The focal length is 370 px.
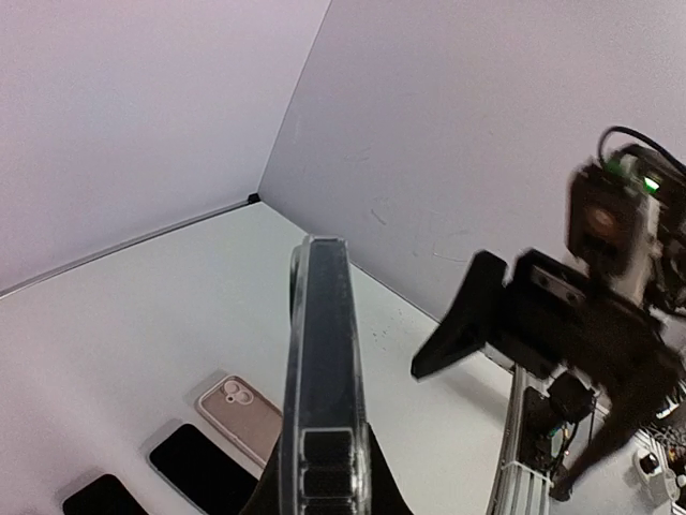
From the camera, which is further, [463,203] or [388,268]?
[388,268]

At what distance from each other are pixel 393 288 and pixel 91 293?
24.00 inches

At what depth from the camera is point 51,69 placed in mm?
304

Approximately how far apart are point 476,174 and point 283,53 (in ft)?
1.482

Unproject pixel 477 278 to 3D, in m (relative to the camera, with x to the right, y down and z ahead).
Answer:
(0.089, 0.017, 0.213)

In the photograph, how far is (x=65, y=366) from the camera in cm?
34.8

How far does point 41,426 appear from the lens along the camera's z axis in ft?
0.906

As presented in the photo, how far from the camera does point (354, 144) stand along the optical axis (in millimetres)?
753

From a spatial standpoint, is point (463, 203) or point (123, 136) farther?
point (463, 203)

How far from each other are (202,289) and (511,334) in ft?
1.573

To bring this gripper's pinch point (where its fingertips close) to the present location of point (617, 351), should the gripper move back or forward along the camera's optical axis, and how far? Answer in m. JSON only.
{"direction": "forward", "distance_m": 0.046}

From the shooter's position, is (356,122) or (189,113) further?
(356,122)

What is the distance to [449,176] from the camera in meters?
0.682

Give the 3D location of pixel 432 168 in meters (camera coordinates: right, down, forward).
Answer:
(0.198, -0.163, 0.693)

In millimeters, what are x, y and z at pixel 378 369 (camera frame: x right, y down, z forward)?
(75, 191, 569)

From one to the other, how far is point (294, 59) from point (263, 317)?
1.735 ft

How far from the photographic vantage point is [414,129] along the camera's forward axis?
0.685m

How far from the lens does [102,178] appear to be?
0.468 meters

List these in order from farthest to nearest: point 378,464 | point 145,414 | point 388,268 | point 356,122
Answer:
1. point 388,268
2. point 356,122
3. point 145,414
4. point 378,464

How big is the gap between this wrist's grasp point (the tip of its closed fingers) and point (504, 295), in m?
0.157

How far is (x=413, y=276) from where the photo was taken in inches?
30.81

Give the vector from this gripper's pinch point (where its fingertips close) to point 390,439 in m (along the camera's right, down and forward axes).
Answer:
(0.082, 0.210, 0.368)

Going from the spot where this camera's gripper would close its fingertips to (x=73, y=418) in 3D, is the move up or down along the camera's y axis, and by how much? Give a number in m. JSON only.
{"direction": "down", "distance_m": 0.133}

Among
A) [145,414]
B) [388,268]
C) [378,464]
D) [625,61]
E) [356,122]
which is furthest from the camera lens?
[388,268]

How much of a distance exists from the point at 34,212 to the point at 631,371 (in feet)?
2.043

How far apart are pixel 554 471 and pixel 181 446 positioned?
0.590 metres

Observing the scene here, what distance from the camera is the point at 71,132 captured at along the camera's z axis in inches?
14.95
